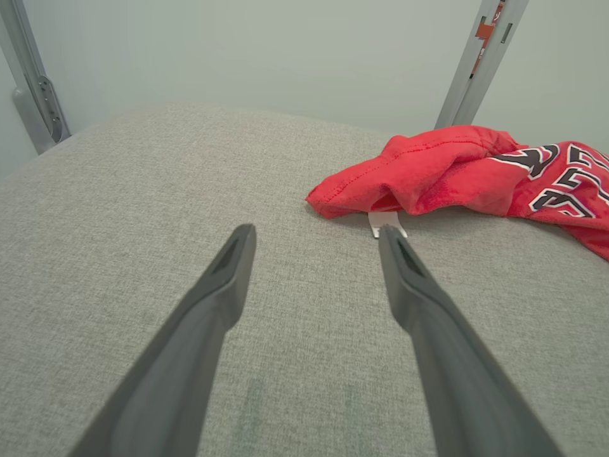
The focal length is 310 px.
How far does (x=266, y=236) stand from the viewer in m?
0.227

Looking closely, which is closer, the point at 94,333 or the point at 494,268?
the point at 94,333

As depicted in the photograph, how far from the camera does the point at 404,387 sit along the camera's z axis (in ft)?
0.533

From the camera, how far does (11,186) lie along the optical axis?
258 millimetres

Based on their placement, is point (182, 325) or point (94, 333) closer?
point (182, 325)

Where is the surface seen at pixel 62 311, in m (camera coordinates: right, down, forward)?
(-0.138, 0.047, 0.174)

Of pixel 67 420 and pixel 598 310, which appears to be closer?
pixel 67 420

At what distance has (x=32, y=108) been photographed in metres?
0.686

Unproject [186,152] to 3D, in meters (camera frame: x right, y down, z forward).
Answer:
(-0.117, -0.076, 0.305)

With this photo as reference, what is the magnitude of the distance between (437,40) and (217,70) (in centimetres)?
46.8

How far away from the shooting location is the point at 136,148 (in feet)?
1.006

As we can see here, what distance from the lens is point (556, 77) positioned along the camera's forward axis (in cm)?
58.4

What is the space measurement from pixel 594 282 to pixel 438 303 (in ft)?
0.801

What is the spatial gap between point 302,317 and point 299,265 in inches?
1.49

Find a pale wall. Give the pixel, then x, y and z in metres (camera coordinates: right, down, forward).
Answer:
(231, 51), at (-0.157, -0.385, 0.653)

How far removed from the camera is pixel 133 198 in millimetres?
246

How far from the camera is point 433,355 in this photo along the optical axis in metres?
0.067

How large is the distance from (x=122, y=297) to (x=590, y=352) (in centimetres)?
28.8
